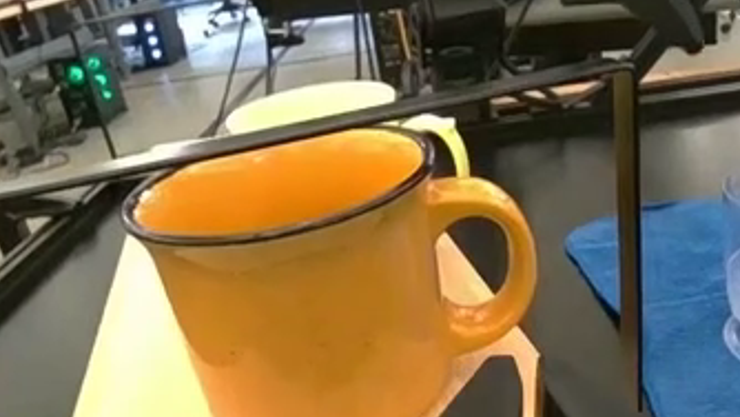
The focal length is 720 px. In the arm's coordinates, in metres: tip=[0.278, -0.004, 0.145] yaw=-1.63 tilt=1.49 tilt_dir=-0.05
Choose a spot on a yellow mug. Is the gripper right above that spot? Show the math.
Yellow mug: at (291, 229)
Going straight down, the gripper lands: below the image
Gap right in the image ≈ -0.061 m
Gap up in the image ≈ 0.105 m
Image right, in the arm's axes = (cos(yaw), sin(yaw)) = (cos(-1.63), sin(-1.63)) = (-0.059, -0.998)
Image up, in the arm's axes = (-sin(yaw), cos(yaw)) = (0.998, -0.059)
Move = gap right × image right + gap up × image up = -0.061 × (-0.059, -0.998) + 0.105 × (0.998, -0.059) = (0.108, 0.055) m
Target = tip + move = (0.278, -0.004) + (0.108, 0.055) = (0.386, 0.051) m
Length of the move = √(0.108² + 0.055²) = 0.121 m
Lined up (within 0.02 m)? 0.121 ≥ 0.02, so no
